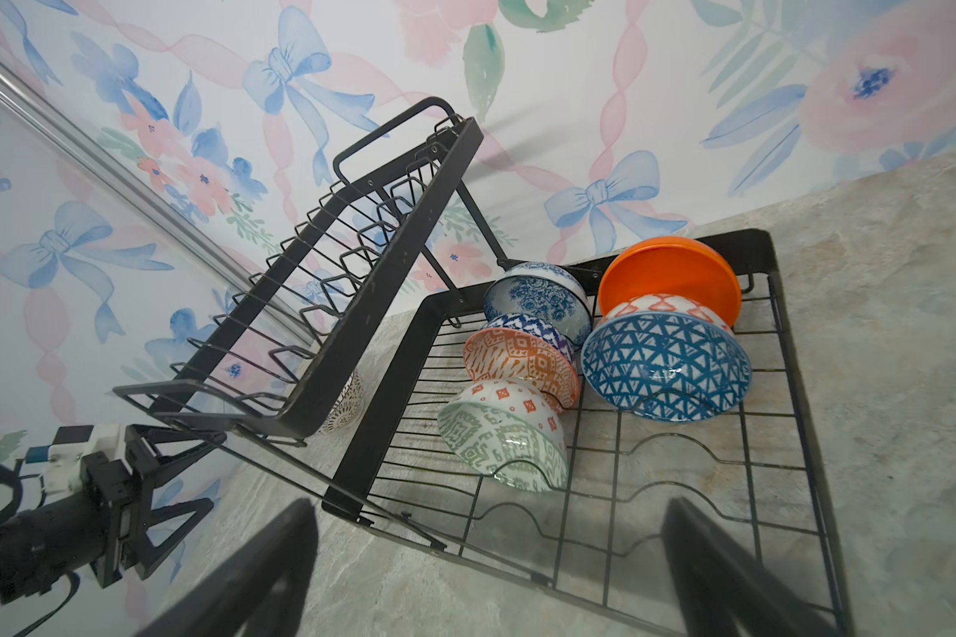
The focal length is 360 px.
Does the plain orange bowl seen at (666, 273) need to move down or up in the image so that it reaches the grey-green bowl seen at (505, 436)?
down
Tell me: right or left, which direction moves the gripper toward the grey-green bowl seen at (505, 436)?
right
Which horizontal direction in the frame leads the grey-green bowl seen at (505, 436) to the plain orange bowl seen at (666, 273)?
right
relative to the red-orange patterned bowl seen at (519, 360), is the plain orange bowl seen at (666, 273) left or right in the picture?
right
Going sideways, which direction moves the gripper toward the blue-and-white bowl seen at (536, 297): right or left?
right
Pretend the robot grabs the grey-green bowl seen at (505, 436) and brings it to the dark blue geometric bowl seen at (666, 365). Does the gripper carry it left or right in the frame?
right
i'm wondering: would 30 cm forward leave the fingertips short of the dark blue geometric bowl seen at (666, 365)?
No
which way does the grey-green bowl seen at (505, 436) move in the image to get to the blue-and-white bowl seen at (536, 297), up or down?
up
